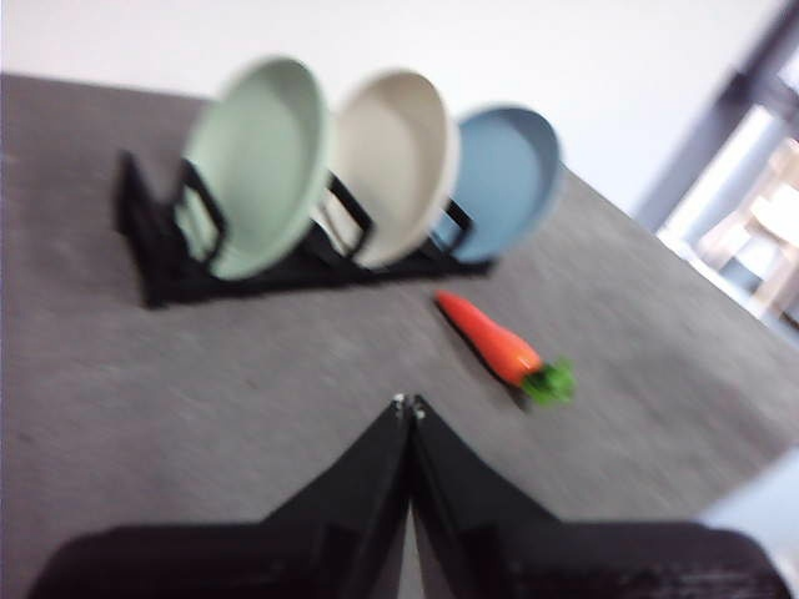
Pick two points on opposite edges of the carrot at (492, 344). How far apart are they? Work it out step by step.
True size ~ 14.7 cm
Endpoints: (448, 318), (572, 393)
Size in pixels = sqrt((572 - 448)**2 + (393 - 318)**2) = 145 px
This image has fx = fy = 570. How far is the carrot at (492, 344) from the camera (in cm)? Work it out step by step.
Depth = focal length * true size / size in pixels = 570 * 14.7 / 145 = 57.8 cm
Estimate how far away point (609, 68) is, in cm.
125.1
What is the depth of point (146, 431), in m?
0.379
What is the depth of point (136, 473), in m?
0.355
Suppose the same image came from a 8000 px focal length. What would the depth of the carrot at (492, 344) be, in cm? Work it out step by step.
Depth = focal length * true size / size in pixels = 8000 * 14.7 / 145 = 811.0 cm
